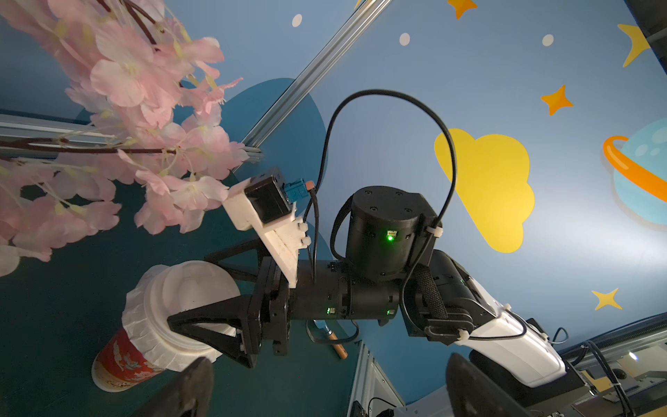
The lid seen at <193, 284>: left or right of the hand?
left
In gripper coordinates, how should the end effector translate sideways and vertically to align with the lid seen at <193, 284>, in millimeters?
139 to the left, 74 down
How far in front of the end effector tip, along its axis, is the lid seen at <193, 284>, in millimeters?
121
